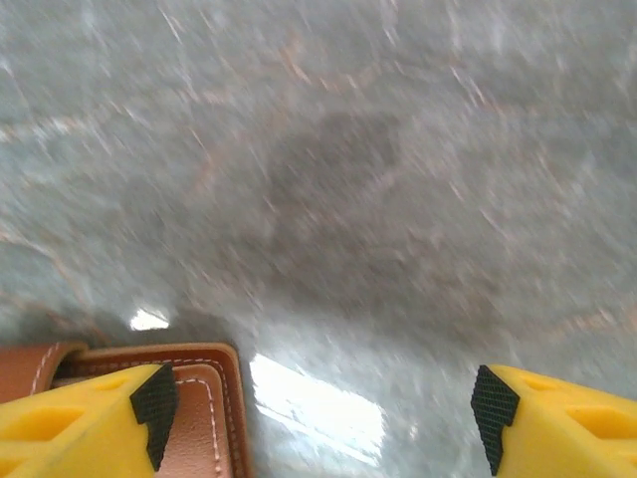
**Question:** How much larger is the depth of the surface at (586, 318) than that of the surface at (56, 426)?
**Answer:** 31 millimeters

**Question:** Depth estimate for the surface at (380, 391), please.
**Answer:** 109 millimeters

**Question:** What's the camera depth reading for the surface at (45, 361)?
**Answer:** 92 millimeters

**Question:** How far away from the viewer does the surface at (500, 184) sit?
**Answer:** 97 millimeters

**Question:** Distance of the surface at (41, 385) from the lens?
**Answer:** 90 millimeters

